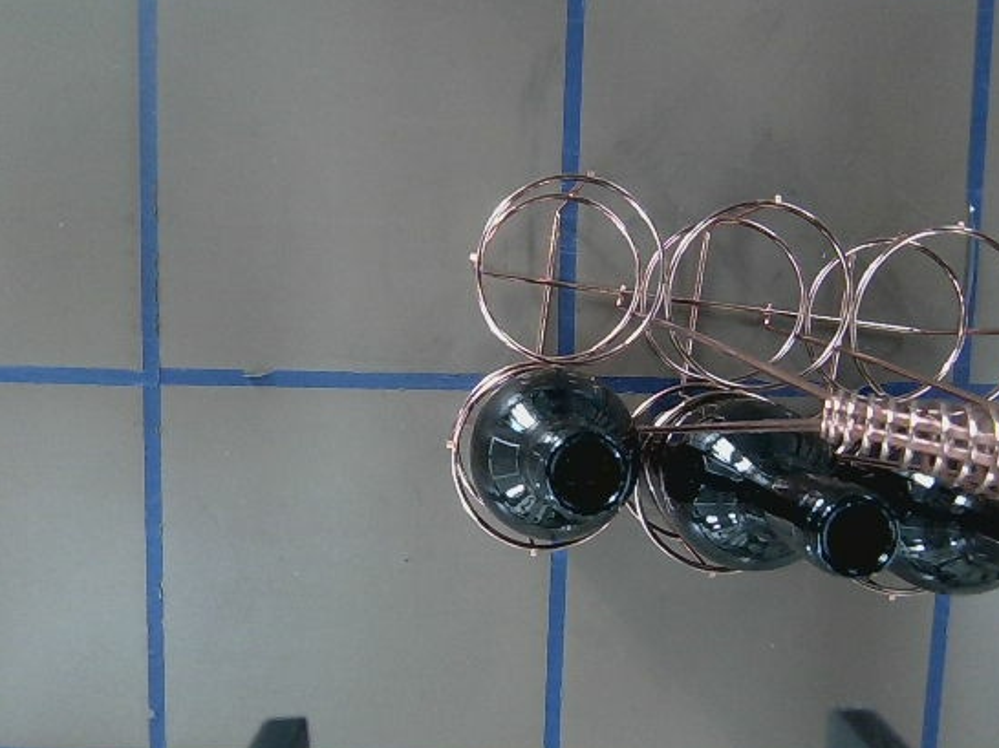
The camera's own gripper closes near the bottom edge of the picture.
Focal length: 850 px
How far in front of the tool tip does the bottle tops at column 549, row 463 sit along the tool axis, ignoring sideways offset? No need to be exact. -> roughly 10 centimeters
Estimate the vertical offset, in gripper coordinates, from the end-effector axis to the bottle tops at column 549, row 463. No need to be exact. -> 4 centimeters up
